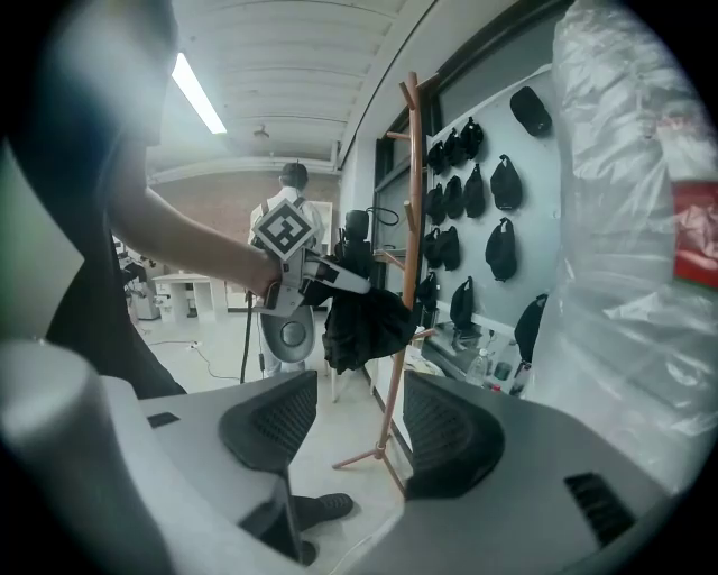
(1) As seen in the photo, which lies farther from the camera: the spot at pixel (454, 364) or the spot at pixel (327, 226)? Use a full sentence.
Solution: Out of the spot at pixel (454, 364) and the spot at pixel (327, 226), the one further from the camera is the spot at pixel (327, 226).
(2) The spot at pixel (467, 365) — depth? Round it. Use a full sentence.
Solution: The distance from the camera to the spot at pixel (467, 365) is 37in.
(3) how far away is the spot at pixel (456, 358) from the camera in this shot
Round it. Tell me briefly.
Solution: The depth at the spot at pixel (456, 358) is 41in.
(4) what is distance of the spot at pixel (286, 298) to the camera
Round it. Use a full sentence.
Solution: From the lens, the spot at pixel (286, 298) is about 9in away.
